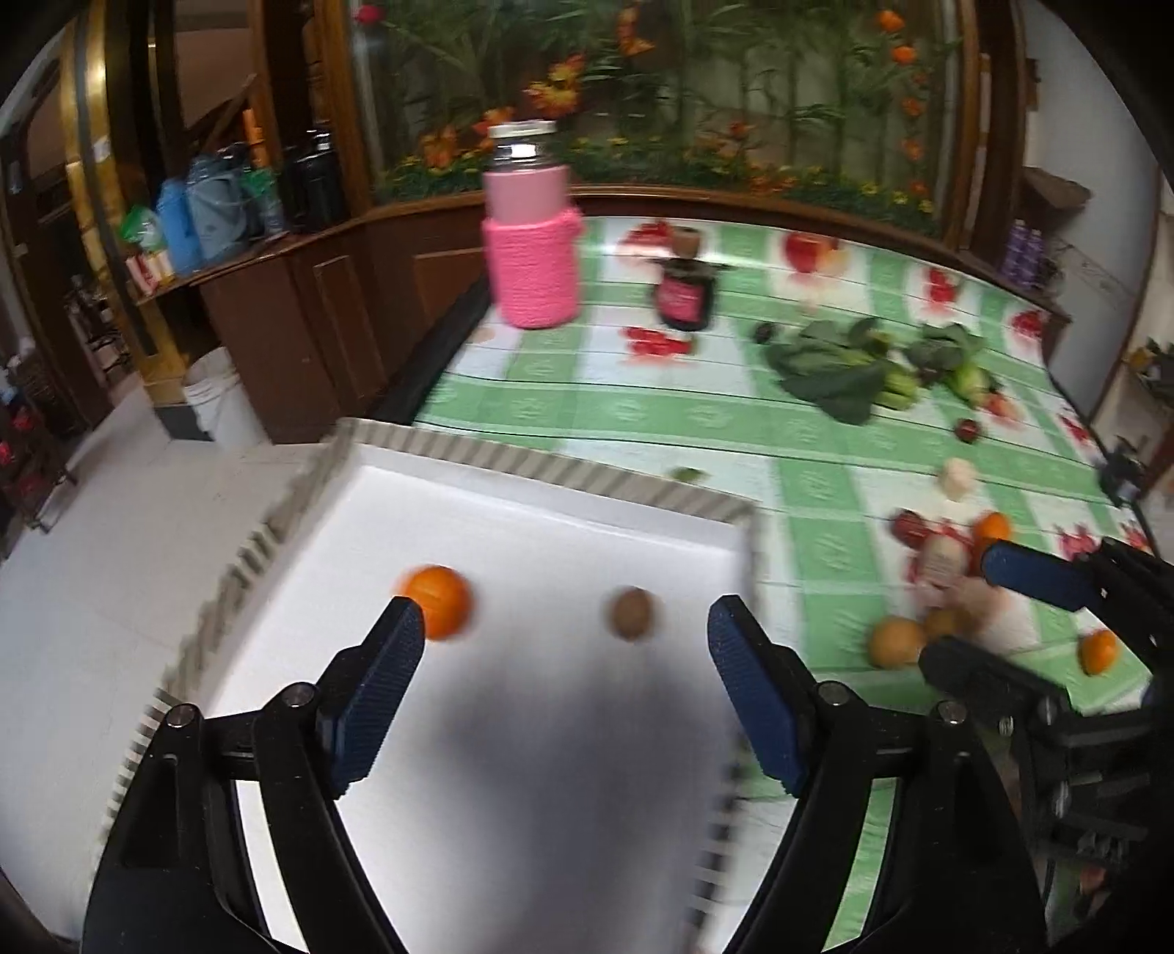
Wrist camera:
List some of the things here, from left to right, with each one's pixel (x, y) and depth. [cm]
white bucket: [212, 387], 125.5 cm
orange fruit: [444, 597], 17.6 cm
pink thermos bottle: [531, 227], 31.5 cm
white shallow box: [552, 773], 14.5 cm
brown round nut: [632, 612], 18.3 cm
dark glass jar: [683, 298], 35.7 cm
brown round nut: [685, 242], 32.6 cm
yellow-brown round fruit: [895, 642], 15.4 cm
red date: [908, 527], 20.5 cm

